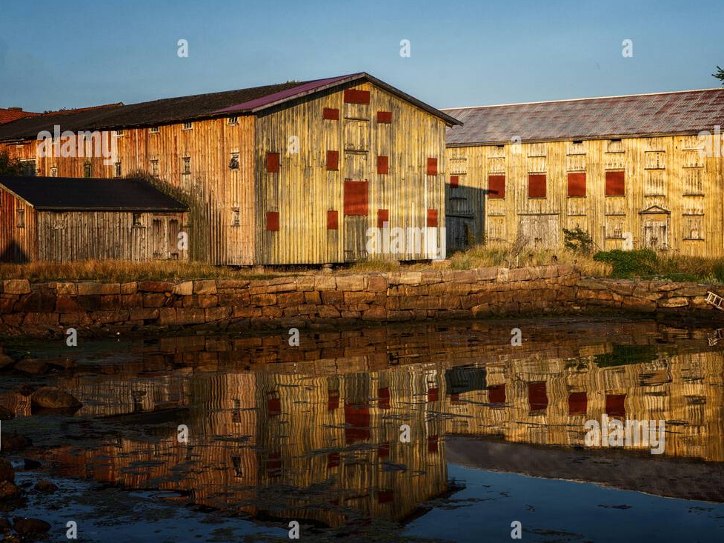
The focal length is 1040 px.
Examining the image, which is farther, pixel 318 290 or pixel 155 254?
pixel 155 254

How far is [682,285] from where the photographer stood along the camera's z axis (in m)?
31.6

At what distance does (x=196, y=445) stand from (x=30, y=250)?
70.3ft

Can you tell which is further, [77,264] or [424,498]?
[77,264]

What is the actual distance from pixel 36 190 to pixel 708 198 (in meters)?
25.6

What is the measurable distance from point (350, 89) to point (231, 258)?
7266mm

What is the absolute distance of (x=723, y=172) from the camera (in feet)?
134

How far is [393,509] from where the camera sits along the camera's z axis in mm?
9369

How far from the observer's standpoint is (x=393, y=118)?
37.0 meters

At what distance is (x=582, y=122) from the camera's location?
149 feet

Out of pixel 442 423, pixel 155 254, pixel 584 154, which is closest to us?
pixel 442 423

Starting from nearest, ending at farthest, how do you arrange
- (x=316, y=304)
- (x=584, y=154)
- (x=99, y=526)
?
1. (x=99, y=526)
2. (x=316, y=304)
3. (x=584, y=154)

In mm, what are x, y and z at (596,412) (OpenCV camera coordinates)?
(3245, 1962, 14241)

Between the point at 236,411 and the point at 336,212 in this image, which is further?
the point at 336,212

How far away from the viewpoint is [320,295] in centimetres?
2859

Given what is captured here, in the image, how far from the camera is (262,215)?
33519 mm

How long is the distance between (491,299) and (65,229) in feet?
43.3

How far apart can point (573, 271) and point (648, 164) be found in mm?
11257

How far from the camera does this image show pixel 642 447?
1192 centimetres

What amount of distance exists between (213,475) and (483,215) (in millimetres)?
37347

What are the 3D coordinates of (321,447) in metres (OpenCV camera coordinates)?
(-0.47, 2.05, 12.07)

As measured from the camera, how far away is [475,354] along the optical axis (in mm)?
21832

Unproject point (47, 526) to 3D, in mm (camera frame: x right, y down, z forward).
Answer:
(-2604, 2115, 8711)
